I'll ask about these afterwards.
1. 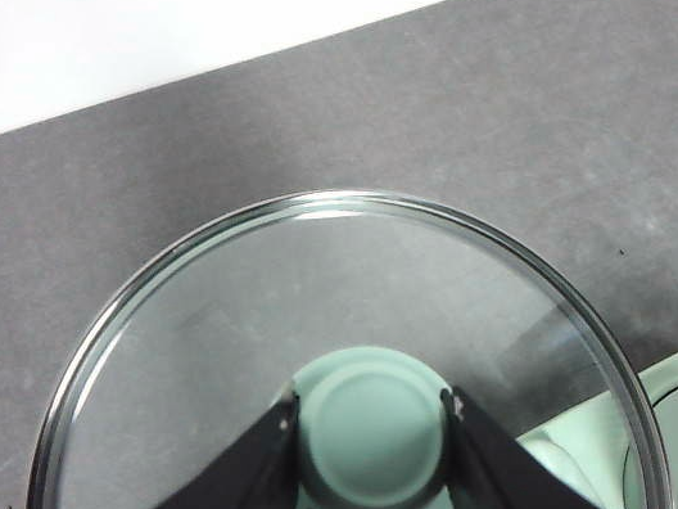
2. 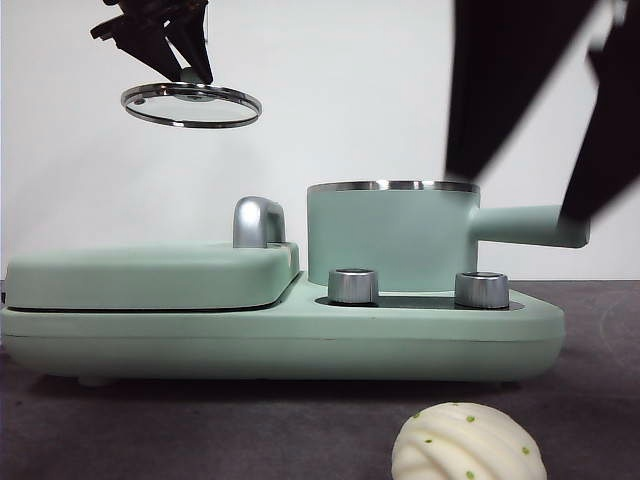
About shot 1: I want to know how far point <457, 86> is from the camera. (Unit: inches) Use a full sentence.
Point <457, 86> is at a depth of 20.2 in.
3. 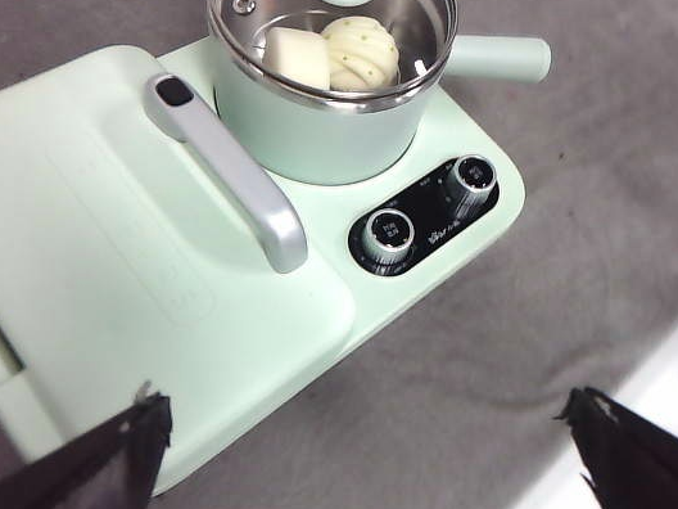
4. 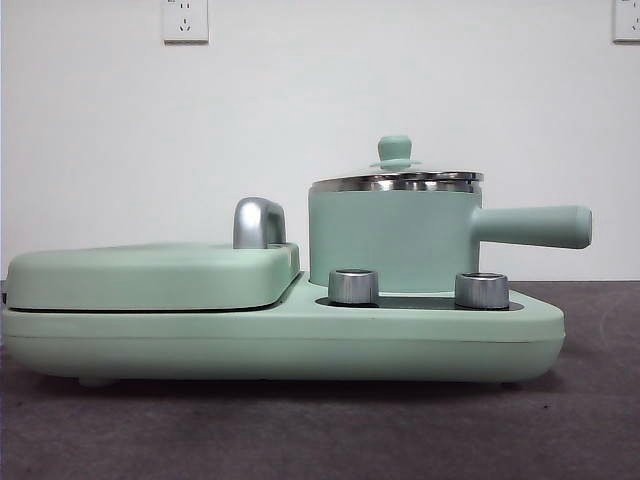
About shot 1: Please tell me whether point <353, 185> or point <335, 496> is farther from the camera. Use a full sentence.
Comparing point <353, 185> with point <335, 496>, the object at greater depth is point <353, 185>.
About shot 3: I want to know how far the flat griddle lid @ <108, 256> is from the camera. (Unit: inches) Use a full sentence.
The camera sees the flat griddle lid @ <108, 256> at a depth of 13.3 in.
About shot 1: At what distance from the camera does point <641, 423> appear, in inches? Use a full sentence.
Point <641, 423> is at a depth of 5.8 in.
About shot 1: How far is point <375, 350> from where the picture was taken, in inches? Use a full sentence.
The camera is separated from point <375, 350> by 4.5 in.
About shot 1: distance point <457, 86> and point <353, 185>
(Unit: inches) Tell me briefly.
Straight-line distance, point <457, 86> to point <353, 185>: 5.4 in.
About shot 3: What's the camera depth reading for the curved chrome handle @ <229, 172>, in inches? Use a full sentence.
The distance between the lens and the curved chrome handle @ <229, 172> is 13.2 in.
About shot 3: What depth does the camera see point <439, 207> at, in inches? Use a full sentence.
Measured from the camera, point <439, 207> is 16.7 in away.
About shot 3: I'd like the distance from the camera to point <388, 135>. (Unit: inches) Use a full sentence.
The camera is separated from point <388, 135> by 15.1 in.
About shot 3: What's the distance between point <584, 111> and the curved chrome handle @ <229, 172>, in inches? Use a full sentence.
Measured point to point, point <584, 111> and the curved chrome handle @ <229, 172> are 15.5 in apart.
